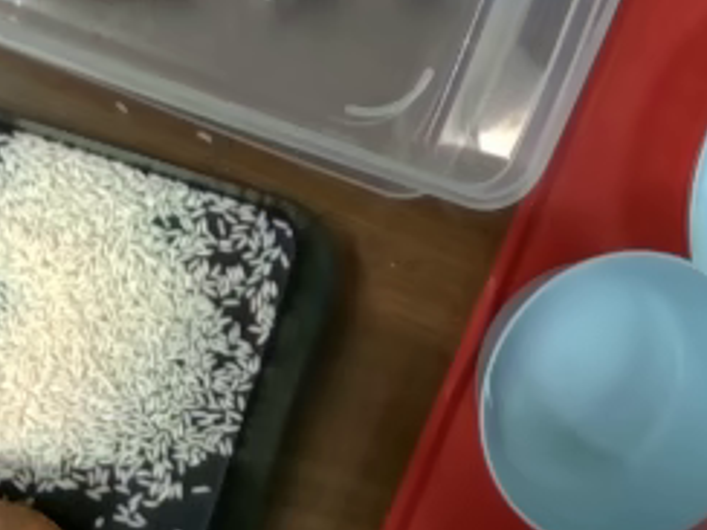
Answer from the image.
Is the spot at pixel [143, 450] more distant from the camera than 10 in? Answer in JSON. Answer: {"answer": true}
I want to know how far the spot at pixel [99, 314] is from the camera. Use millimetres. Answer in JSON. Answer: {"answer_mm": 368}
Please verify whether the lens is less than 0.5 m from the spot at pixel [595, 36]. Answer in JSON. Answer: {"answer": true}
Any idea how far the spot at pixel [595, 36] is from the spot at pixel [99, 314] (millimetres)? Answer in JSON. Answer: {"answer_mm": 212}
